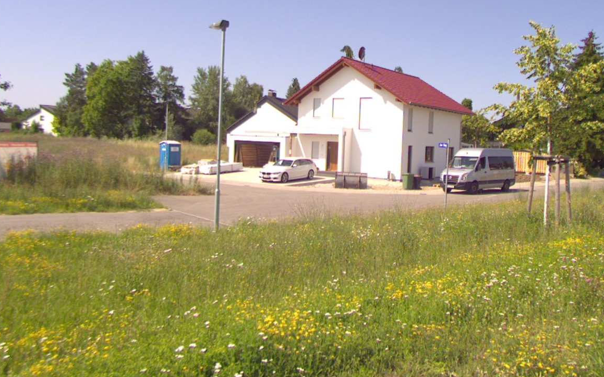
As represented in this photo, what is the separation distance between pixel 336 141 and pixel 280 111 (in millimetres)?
36099

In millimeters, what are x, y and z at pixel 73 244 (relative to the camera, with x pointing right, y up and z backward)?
(-4340, -1017, -10122)

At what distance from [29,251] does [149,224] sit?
4177 millimetres

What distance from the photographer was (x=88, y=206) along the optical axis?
15.9 m

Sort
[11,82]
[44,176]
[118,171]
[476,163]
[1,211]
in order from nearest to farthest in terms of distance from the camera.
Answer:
[1,211] → [11,82] → [44,176] → [118,171] → [476,163]

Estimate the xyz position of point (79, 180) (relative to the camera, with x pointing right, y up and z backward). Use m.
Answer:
(-8.78, 0.34, -20.85)

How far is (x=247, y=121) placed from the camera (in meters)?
76.7

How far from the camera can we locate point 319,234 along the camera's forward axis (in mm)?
10278

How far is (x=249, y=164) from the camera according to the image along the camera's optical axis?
42.8 m

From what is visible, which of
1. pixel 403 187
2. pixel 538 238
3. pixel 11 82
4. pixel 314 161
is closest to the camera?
pixel 538 238

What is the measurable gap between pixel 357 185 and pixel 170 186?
11.3 metres

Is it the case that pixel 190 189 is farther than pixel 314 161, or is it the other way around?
pixel 314 161

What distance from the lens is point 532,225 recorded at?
10.2 m

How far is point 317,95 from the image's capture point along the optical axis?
3821 centimetres

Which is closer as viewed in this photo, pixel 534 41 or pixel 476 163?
pixel 534 41

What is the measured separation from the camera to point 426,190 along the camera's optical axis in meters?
29.7

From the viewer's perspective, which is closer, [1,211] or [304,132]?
[1,211]

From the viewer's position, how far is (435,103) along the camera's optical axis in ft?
116

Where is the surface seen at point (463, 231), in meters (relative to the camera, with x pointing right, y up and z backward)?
(2.81, -0.71, -8.96)

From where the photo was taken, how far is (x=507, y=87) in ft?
35.5

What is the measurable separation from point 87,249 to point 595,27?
52746mm

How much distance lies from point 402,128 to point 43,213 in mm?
24113

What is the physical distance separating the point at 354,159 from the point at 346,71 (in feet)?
19.9
